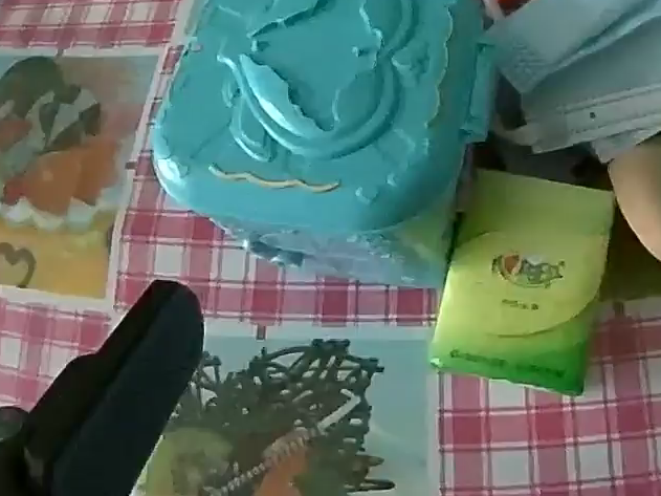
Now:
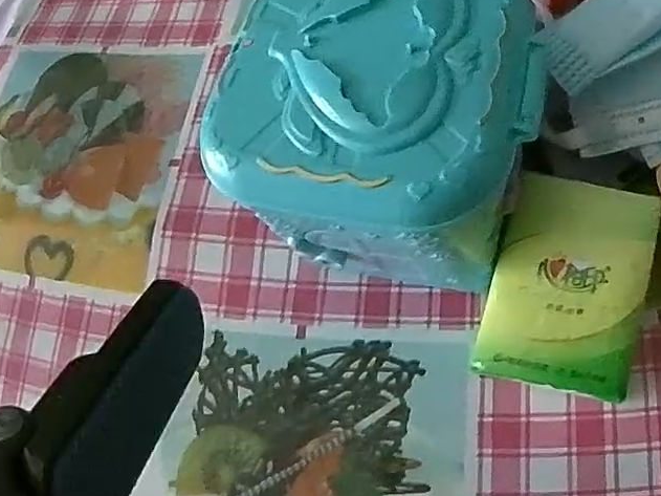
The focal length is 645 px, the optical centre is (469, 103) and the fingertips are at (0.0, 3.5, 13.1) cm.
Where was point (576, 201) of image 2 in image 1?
[530, 197]
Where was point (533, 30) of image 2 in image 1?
[482, 29]
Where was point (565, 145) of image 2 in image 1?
[517, 141]
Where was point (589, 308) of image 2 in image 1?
[544, 303]
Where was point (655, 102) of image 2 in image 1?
[606, 97]
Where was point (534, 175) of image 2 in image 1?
[487, 172]
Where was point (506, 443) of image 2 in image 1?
[467, 438]
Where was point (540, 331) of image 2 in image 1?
[496, 326]
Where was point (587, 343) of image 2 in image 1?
[543, 338]
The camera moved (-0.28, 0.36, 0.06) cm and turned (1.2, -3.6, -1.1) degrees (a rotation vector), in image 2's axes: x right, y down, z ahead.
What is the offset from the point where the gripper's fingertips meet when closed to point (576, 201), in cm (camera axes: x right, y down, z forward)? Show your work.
Match in image 1: (530, 197)
Lens distortion: small
With the camera's turn undone = (530, 197) rotated by (-1.2, 3.6, 1.1) degrees = (569, 213)
Shift in y = 213 - 201 = 12 px
Pixels from centre = 213 - 103 = 110 px
Depth = (focal length · move down - pixels from centre · move ahead) / shift = (645 · 0.36 - 110 · 0.06) / 12 = (232.2 - 6.6) / 12 = 225.6 / 12 = 18.8 cm
Right of the camera = (x - centre x) · depth / focal length = (576 - 469) · 18.8 / 645 = 3.1 cm
Down from the camera = (y - centre y) · depth / focal length = (201 - 103) · 18.8 / 645 = 2.9 cm
Offset = (right, down, depth) - fingertips = (3.1, 2.9, 18.8) - (0.0, 3.5, 13.1) = (3.1, -0.6, 5.7) cm
Between the fingers? no
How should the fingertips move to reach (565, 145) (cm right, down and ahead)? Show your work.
Match in image 1: (517, 141)
Lens distortion: small
With the camera's turn undone = (517, 141) rotated by (-1.2, 3.6, 1.1) degrees = (557, 156)
Shift in y = 156 - 145 = 11 px
Pixels from centre = 156 - 103 = 53 px
Depth = (focal length · move down - pixels from centre · move ahead) / shift = (645 · 0.36 - 53 · 0.06) / 11 = (232.2 - 3.18) / 11 = 229.02 / 11 = 20.8 cm
Right of the camera = (x - centre x) · depth / focal length = (565 - 469) · 20.8 / 645 = 3.1 cm
Down from the camera = (y - centre y) · depth / focal length = (145 - 103) · 20.8 / 645 = 1.4 cm
Offset = (right, down, depth) - fingertips = (3.1, 1.4, 20.8) - (0.0, 3.5, 13.1) = (3.1, -2.1, 7.7) cm
Between the fingers? no
